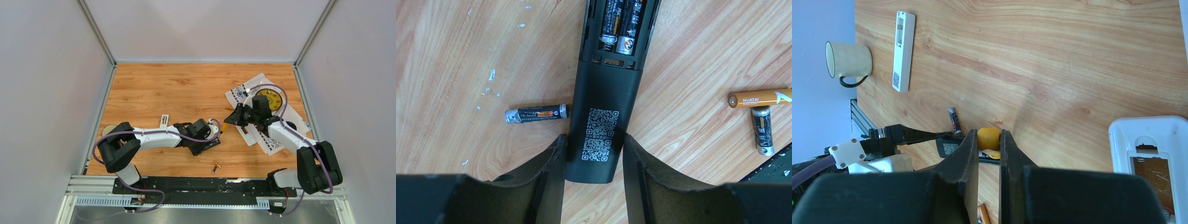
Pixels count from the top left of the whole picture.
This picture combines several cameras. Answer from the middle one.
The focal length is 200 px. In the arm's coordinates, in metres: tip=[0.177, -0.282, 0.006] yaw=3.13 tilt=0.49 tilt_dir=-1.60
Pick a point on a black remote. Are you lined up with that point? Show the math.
Black remote: at (603, 89)
Spot straight below the gripper: (595, 137)
Offset right in the image: about 0.005 m
Offset up in the image: about 0.040 m
Image right, in the arm's axes = (cos(yaw), sin(yaw)) = (cos(3.13), sin(3.13)) = (-1.000, 0.012)
Image up, in the arm's axes = (-sin(yaw), cos(yaw)) = (-0.012, -1.000)
Move = offset right * image right + offset up * image up = 0.005 * (-1.000, 0.012) + 0.040 * (-0.012, -1.000) = (-0.005, -0.040) m
Goal = tip + move = (0.177, -0.282) + (-0.005, -0.040) = (0.172, -0.322) m
Distance to move = sqrt((-0.005)^2 + (-0.040)^2) = 0.040 m
Lined up (within 0.02 m)? 0.040 >= 0.02, so no
